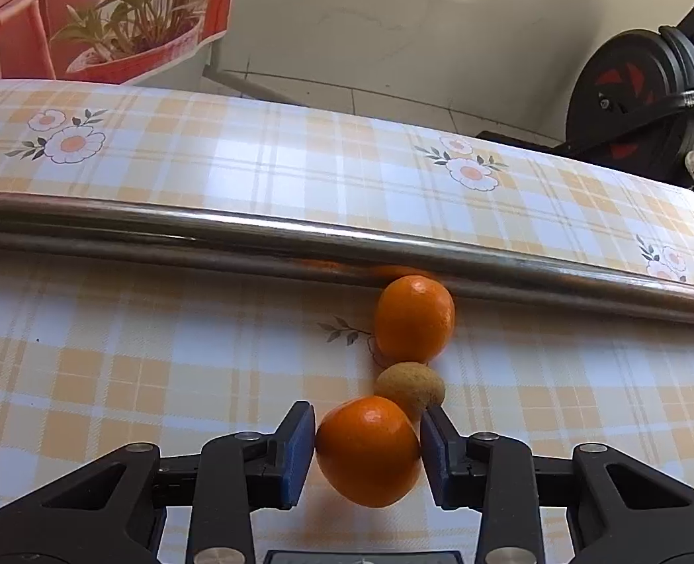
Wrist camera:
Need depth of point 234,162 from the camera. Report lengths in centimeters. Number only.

28.4

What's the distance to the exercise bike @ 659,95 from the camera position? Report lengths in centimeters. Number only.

88.6

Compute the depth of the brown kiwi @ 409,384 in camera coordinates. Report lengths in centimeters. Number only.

18.9

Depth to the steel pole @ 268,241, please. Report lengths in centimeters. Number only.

21.6

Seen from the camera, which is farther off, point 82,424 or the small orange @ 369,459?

point 82,424

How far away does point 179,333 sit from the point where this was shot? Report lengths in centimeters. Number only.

20.4

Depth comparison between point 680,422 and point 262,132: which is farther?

point 262,132

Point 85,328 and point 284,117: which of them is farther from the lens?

point 284,117

